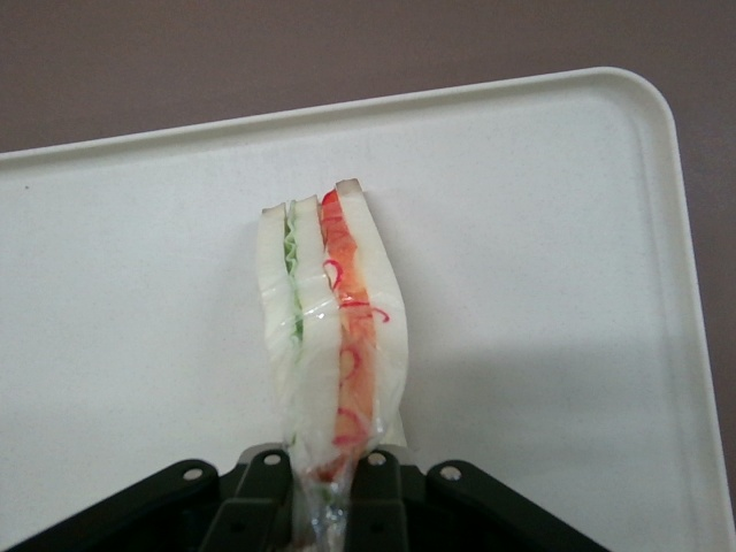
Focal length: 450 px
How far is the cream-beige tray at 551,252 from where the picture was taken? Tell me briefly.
Close to 22 cm.

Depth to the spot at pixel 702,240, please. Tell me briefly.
22 cm from the camera.

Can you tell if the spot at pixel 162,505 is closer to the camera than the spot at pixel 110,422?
Yes.

